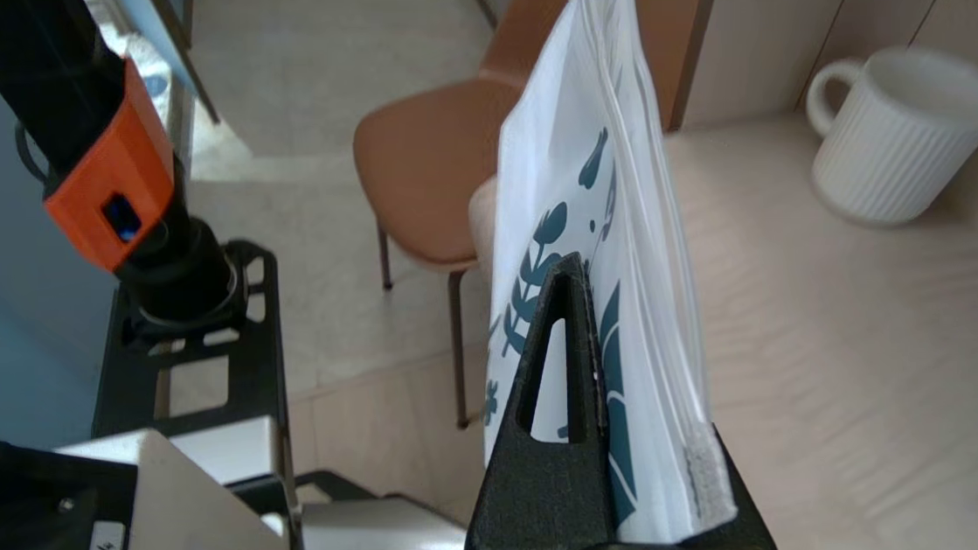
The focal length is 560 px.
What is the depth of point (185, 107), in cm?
171.7
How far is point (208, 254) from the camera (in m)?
0.503
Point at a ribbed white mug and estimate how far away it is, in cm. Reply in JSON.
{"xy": [898, 140], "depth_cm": 36.8}
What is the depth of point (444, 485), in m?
1.048
